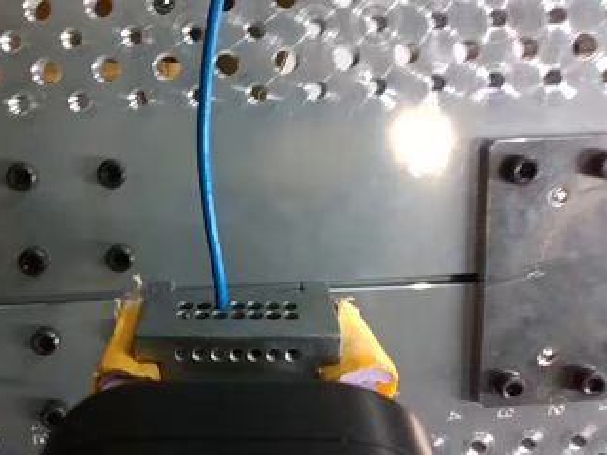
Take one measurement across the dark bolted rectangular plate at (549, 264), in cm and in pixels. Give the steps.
Actual size ~ 9.9 cm
Edge pixels: (546, 402), (554, 137)
Apparent size = sqrt((554 - 546)**2 + (402 - 137)**2) = 265 px
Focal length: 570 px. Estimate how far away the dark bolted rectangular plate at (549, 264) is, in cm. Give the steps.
Distance = focal length * actual size / apparent size = 570 * 9.9 / 265 = 21.3 cm
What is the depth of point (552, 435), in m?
0.23
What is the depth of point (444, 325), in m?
0.21
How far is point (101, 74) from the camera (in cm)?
19.2
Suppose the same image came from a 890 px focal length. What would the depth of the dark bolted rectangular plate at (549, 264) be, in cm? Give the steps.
Distance = focal length * actual size / apparent size = 890 * 9.9 / 265 = 33.2 cm
